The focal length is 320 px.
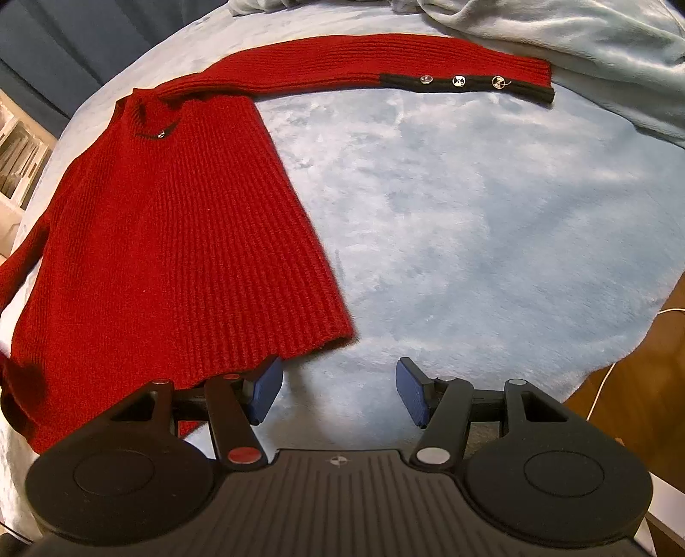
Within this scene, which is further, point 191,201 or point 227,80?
point 227,80

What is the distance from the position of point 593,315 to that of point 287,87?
345mm

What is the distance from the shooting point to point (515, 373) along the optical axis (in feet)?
0.473

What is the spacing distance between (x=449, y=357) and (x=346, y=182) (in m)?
0.143

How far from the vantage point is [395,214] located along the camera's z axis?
20.4 centimetres

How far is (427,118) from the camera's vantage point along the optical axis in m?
0.234

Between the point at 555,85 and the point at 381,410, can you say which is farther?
the point at 555,85

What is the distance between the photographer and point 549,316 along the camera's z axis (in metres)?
0.150

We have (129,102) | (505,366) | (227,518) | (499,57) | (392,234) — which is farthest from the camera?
(129,102)

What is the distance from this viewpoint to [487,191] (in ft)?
0.625

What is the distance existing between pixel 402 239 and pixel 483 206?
5.8 cm

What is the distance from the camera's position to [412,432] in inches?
5.85

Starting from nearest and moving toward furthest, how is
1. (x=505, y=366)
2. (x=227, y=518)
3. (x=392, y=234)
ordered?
(x=227, y=518) → (x=505, y=366) → (x=392, y=234)

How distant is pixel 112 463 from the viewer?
46 millimetres

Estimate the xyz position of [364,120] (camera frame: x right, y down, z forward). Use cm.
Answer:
(2.3, -14.6, 25.3)

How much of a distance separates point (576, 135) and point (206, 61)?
645 mm

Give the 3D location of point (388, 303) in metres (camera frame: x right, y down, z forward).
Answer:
(0.028, 0.009, 0.181)

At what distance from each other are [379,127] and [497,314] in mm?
178

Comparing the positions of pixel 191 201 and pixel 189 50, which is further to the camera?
pixel 189 50

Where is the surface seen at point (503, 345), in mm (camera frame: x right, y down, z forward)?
(87, 30, 152)

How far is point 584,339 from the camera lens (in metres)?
0.138

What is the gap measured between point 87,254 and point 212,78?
0.831 ft

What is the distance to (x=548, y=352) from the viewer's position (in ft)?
0.468
